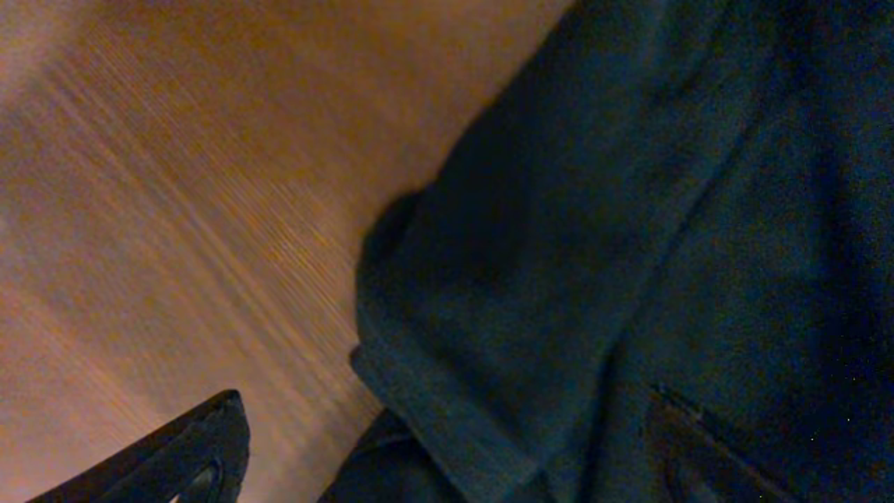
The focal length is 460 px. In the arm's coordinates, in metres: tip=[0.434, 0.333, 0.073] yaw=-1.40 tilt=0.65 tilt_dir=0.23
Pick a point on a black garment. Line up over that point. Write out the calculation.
Black garment: pixel (629, 278)
Spot straight below the gripper: (454, 382)
Offset right in the picture ≈ 0.069 m
Offset up in the picture ≈ 0.039 m
Picture right, in the arm's axes = (cos(yaw), sin(yaw)) = (cos(-1.40), sin(-1.40)) = (0.170, -0.985)
Picture up, in the arm's axes = (-sin(yaw), cos(yaw)) = (0.985, 0.170)
Move = offset right * picture right + offset up * picture up = 0.069 * (0.170, -0.985) + 0.039 * (0.985, 0.170) = (0.050, -0.061) m
New position = tip + move = (0.434, 0.333) + (0.050, -0.061) = (0.484, 0.272) m
Distance to move = sqrt(0.050^2 + (-0.061)^2) = 0.079 m
Lined up before moving (within 0.02 m)? 0.079 >= 0.02, so no
